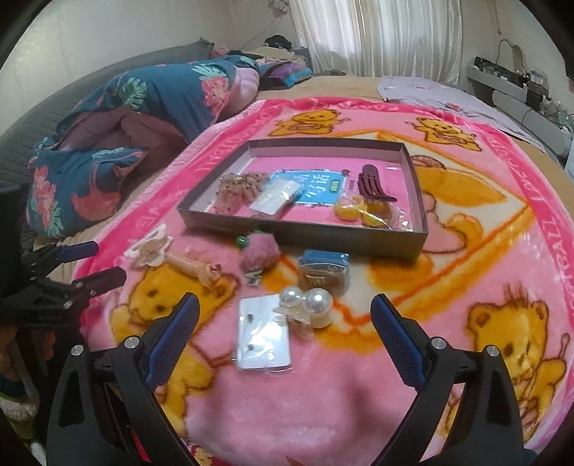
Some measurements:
depth to the point at (345,401) = 12.4 cm
the point at (191,250) z distance from camera = 26.4 cm
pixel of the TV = not in frame
